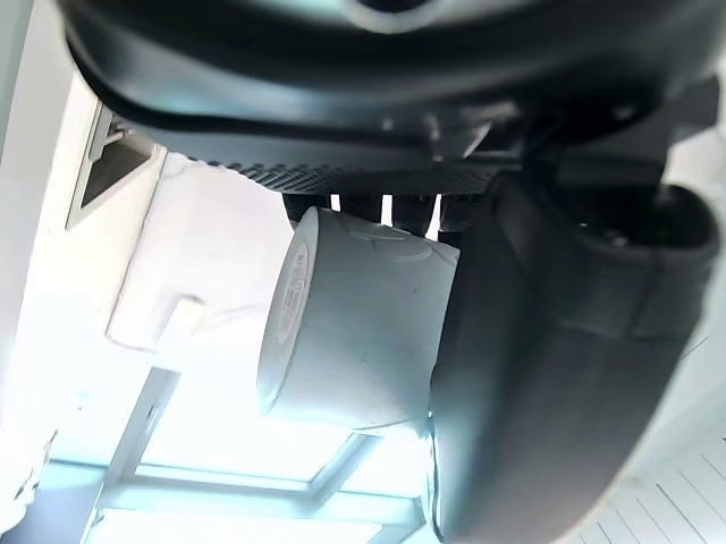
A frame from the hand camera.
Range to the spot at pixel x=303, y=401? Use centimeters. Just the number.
9.4
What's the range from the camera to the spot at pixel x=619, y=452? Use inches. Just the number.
2.2
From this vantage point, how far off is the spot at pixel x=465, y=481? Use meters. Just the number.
0.066
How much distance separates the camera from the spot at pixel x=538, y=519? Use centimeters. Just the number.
6.5
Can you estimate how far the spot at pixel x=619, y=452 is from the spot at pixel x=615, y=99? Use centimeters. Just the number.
5.3
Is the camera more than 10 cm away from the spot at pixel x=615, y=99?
No
